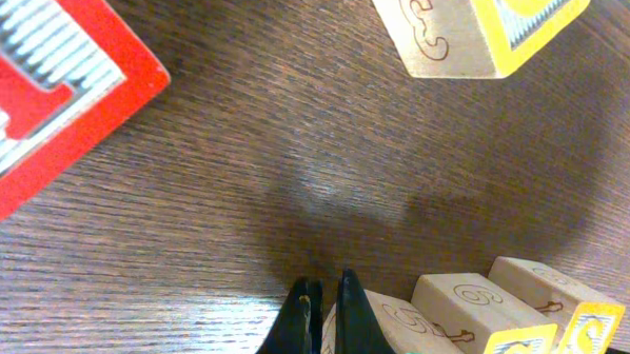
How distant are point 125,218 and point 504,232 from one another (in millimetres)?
128

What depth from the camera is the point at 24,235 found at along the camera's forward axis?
7.2cm

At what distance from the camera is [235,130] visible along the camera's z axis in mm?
83

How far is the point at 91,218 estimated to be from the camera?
0.076m

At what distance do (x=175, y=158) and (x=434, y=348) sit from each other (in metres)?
0.082

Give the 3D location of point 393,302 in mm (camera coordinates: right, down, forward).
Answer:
(26, 41, 112)

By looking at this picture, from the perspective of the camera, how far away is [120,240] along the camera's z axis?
0.079 meters

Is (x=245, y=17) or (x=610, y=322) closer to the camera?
(x=245, y=17)

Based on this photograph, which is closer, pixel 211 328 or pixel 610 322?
pixel 211 328

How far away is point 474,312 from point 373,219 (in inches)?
1.54

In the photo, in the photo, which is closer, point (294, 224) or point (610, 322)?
point (294, 224)

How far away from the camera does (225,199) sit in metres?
0.087

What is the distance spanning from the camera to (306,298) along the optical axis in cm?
7.7

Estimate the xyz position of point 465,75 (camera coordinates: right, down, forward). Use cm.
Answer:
(3.5, -2.4, 7.8)

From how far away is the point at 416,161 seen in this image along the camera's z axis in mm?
106

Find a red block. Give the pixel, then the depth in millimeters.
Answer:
[42, 90], 42 millimeters

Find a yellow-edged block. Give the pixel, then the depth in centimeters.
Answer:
[474, 26], 6.6 centimeters

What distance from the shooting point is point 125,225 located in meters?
0.079

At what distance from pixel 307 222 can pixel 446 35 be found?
0.192ft
